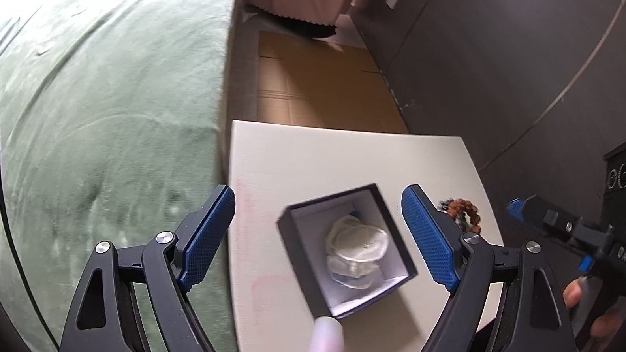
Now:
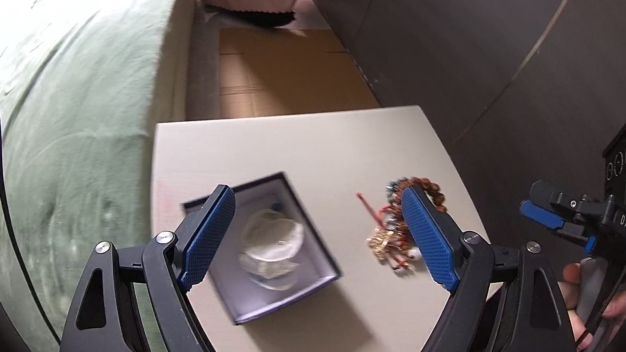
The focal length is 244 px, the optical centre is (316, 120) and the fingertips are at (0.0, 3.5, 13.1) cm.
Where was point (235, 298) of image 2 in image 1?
[328, 294]
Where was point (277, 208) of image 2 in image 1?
[356, 215]
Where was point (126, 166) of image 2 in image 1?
[197, 160]
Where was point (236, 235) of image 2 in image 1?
[322, 238]
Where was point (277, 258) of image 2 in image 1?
[366, 259]
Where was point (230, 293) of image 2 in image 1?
[325, 290]
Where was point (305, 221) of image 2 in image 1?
[388, 228]
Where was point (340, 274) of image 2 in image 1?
[414, 275]
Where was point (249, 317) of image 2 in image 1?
[341, 313]
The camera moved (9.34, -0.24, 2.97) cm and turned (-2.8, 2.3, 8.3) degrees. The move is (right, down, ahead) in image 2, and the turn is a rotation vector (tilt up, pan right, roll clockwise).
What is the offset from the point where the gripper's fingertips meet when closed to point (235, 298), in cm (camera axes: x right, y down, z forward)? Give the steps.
Match in image 1: (328, 294)
Lens distortion: too large to triangulate
Depth ~ 18.1 cm
Right of the camera ~ -7.9 cm
Down from the camera ~ 17.2 cm
Offset = (right, down, depth) - fingertips = (-7.9, 17.2, 18.1) - (0.0, 3.5, 13.1) = (-7.9, 13.7, 5.0) cm
Between the fingers? no
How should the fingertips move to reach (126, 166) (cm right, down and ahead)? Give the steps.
Match in image 1: (197, 160)
Lens distortion: too large to triangulate
Depth ~ 23.4 cm
Right of the camera ~ -24.1 cm
Down from the camera ~ 5.8 cm
Offset = (right, down, depth) - fingertips = (-24.1, 5.8, 23.4) - (0.0, 3.5, 13.1) = (-24.1, 2.3, 10.3) cm
Between the fingers? no
